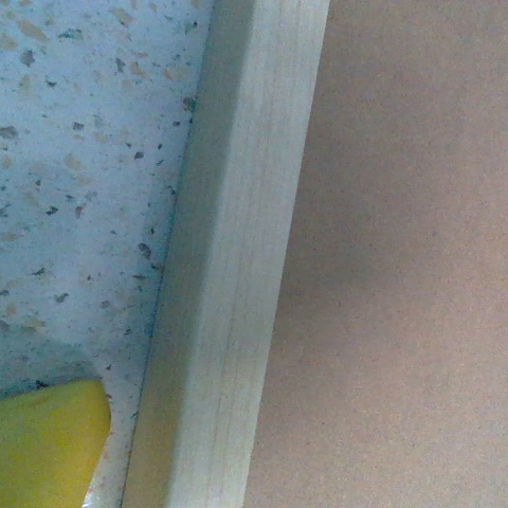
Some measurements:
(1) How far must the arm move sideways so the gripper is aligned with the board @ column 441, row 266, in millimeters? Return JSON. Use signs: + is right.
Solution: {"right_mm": 53}
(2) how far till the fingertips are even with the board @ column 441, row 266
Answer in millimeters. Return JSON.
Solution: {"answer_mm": 80}
